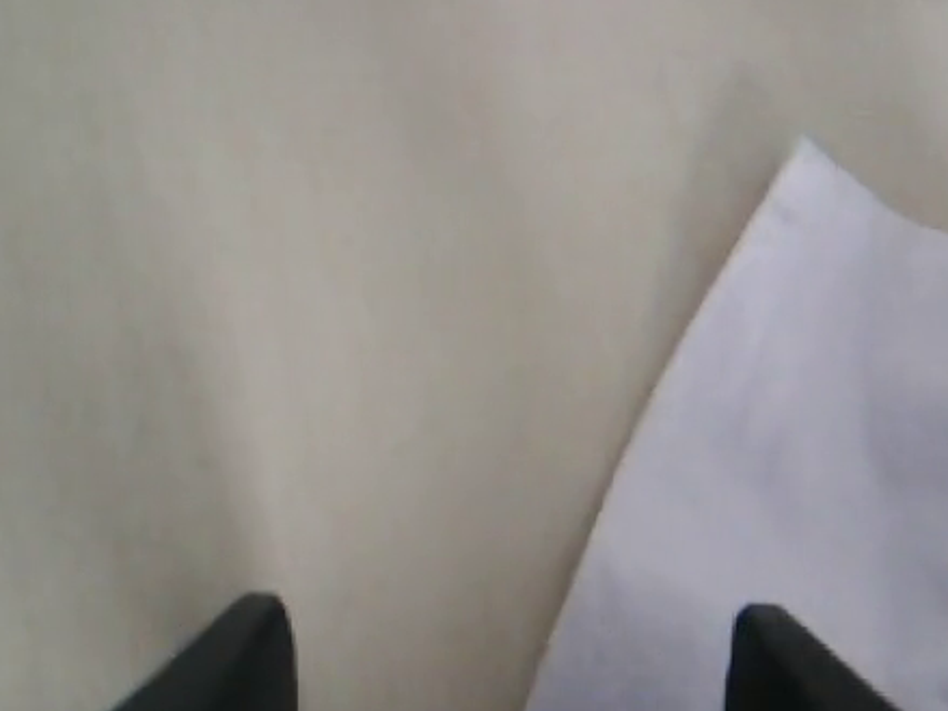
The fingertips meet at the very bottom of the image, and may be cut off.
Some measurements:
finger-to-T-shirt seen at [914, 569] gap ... 3.0 in
